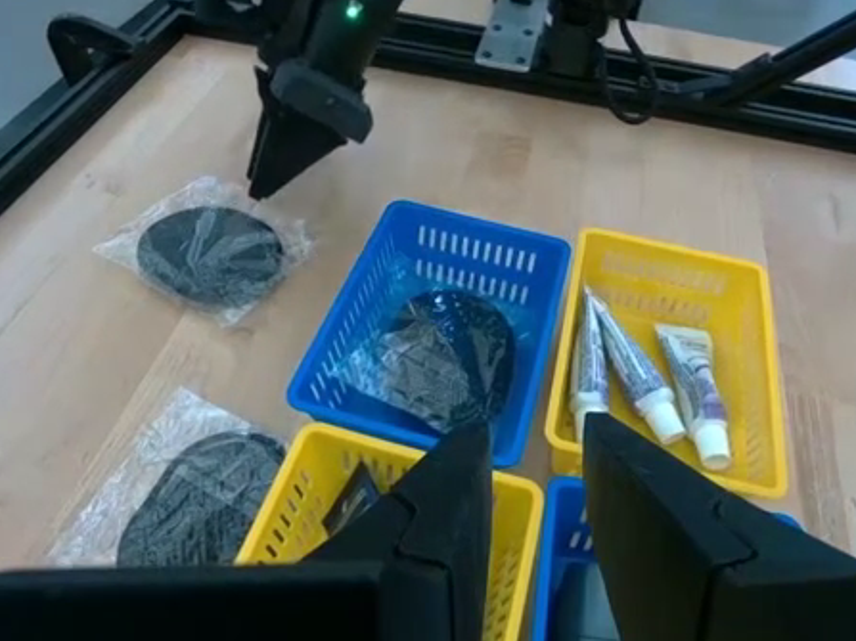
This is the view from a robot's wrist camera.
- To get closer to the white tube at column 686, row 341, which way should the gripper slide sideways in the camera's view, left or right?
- Right
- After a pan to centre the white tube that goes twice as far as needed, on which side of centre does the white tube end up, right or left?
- Left
